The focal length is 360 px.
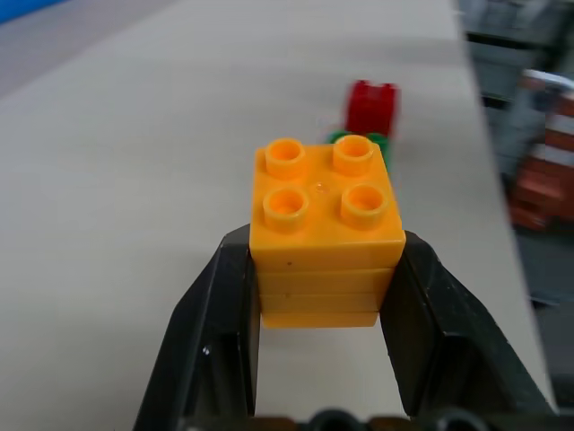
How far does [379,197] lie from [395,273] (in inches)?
0.69

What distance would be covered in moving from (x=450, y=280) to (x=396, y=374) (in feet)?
0.082

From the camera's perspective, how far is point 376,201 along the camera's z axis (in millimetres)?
79

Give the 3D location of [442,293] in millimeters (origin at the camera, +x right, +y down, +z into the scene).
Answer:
(30, 15, 67)

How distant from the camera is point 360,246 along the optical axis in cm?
7.4

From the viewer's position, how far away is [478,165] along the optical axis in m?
0.217

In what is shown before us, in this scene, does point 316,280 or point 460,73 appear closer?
point 316,280

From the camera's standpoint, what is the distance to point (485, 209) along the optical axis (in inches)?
7.45

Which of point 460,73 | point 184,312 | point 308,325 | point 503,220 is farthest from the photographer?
point 460,73

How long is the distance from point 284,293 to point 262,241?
0.059 ft

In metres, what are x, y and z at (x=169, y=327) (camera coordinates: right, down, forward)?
(-0.022, 0.020, 0.065)

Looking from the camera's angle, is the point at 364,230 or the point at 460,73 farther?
the point at 460,73

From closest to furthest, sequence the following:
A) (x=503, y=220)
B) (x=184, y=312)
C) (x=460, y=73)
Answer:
(x=184, y=312) < (x=503, y=220) < (x=460, y=73)

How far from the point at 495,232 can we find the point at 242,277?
0.157 metres

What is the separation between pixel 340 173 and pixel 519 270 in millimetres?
124

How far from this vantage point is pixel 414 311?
0.226ft

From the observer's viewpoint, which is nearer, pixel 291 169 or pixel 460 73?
pixel 291 169

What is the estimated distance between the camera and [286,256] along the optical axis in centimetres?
7.6

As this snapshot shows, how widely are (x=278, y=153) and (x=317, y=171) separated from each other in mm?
11

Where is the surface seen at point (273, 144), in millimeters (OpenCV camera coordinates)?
(-3, -19, 90)

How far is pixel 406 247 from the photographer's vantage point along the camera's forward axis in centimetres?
7.9

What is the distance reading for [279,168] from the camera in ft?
0.277

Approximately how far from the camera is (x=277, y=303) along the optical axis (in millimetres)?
89
